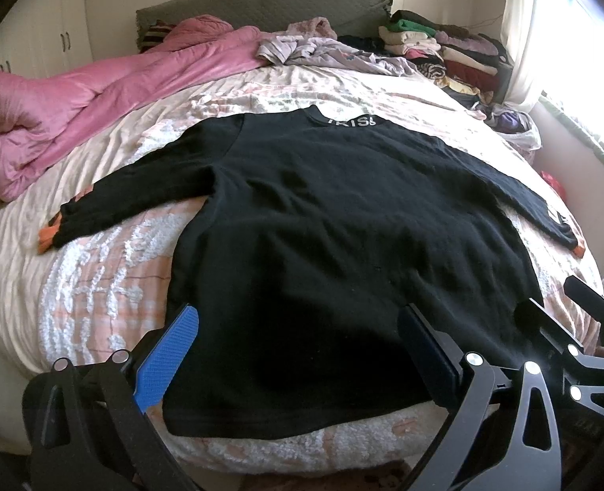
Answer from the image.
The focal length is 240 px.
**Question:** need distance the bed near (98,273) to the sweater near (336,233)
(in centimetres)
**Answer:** around 25.3 centimetres

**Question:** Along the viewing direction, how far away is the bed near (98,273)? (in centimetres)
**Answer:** around 19.3 centimetres

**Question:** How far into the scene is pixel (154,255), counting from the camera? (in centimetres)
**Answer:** around 21.3 centimetres

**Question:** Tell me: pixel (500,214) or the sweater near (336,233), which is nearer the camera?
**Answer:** the sweater near (336,233)

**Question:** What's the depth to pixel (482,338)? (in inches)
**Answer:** around 6.7 inches

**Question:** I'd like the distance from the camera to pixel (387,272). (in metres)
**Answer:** around 0.205 metres

